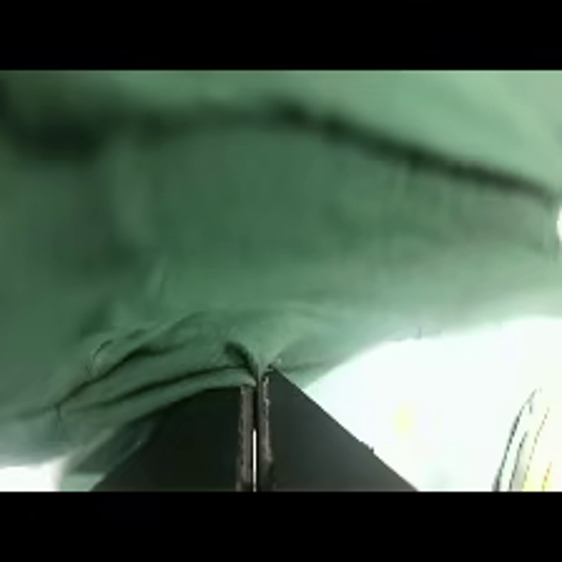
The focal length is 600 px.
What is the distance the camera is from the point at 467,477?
25.13 inches

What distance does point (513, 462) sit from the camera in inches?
28.07
